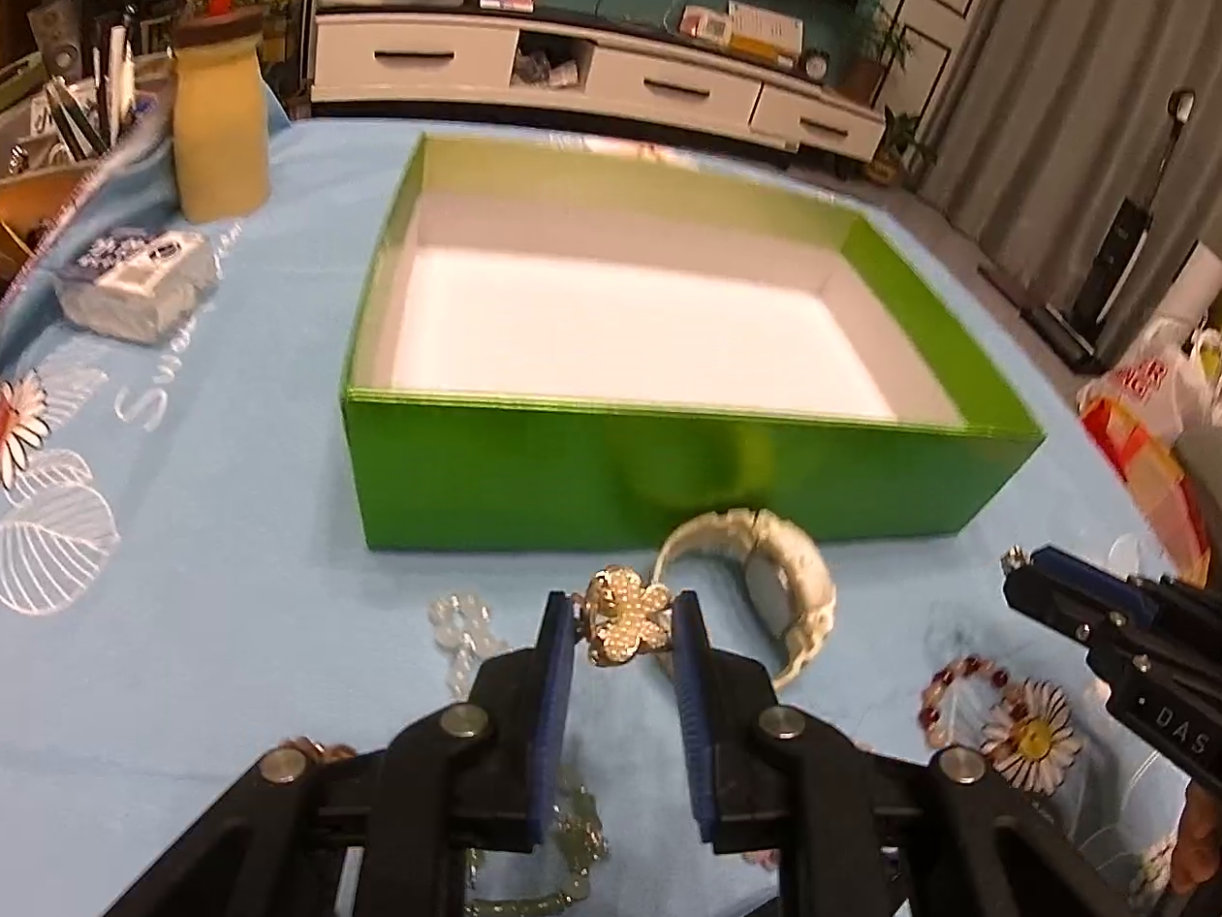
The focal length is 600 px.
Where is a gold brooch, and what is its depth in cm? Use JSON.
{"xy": [621, 610], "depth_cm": 11.7}
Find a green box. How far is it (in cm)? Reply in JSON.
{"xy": [600, 272], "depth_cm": 34.1}
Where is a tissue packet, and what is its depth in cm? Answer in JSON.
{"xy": [132, 286], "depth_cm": 20.6}
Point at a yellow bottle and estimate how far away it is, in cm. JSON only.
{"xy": [218, 115], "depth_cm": 26.1}
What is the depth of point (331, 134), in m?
0.410
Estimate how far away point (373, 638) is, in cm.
17.3
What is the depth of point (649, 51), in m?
1.559
